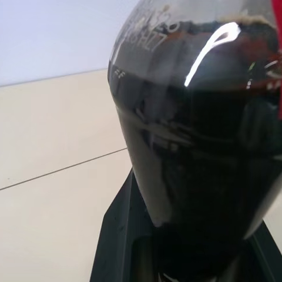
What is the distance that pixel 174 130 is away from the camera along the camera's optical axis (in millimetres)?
50

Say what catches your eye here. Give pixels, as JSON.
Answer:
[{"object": "dark drink", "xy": [200, 176]}]

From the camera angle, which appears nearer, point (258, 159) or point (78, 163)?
point (258, 159)

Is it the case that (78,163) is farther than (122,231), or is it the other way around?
(78,163)

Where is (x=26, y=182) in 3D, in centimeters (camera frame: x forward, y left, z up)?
(26.8, 13.0, -4.7)

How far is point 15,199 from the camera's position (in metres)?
0.247

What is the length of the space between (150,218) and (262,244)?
0.107 feet

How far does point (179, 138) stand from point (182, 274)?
0.134 ft

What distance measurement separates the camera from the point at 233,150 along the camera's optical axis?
4.8 cm

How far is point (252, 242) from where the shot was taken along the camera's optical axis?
2.52 inches

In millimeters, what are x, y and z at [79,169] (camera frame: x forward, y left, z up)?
(283, 74, -34)

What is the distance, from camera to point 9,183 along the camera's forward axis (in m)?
0.268

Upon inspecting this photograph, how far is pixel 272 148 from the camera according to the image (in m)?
0.057

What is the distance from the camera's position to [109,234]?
61 millimetres

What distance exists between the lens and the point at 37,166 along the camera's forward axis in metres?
0.294

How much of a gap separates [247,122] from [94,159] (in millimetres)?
265

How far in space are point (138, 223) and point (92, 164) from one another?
0.771ft
